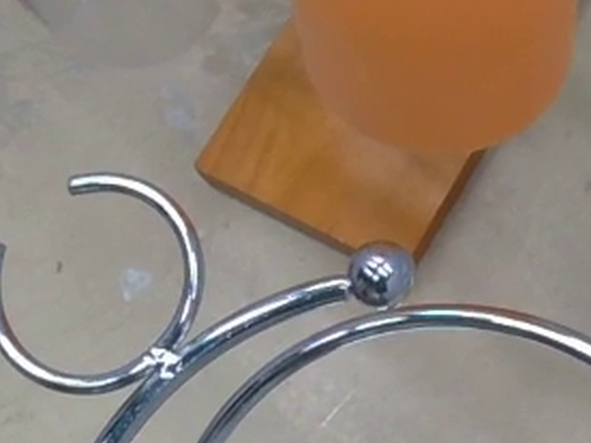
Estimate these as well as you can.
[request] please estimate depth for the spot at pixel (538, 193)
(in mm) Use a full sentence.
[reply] The camera sees the spot at pixel (538, 193) at a depth of 451 millimetres.
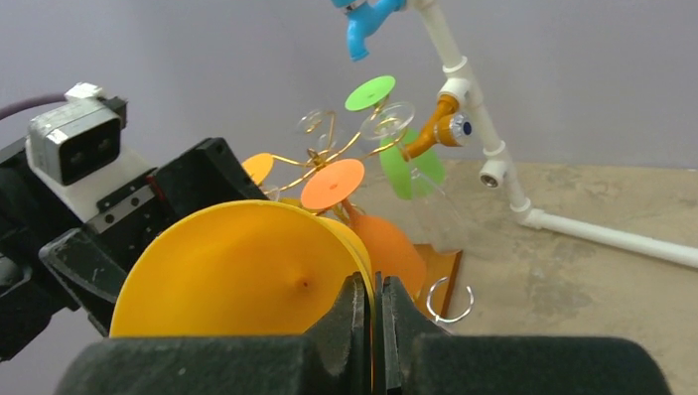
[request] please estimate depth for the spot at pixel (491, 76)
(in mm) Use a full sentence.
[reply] The camera sees the spot at pixel (491, 76) at a depth of 716 millimetres.
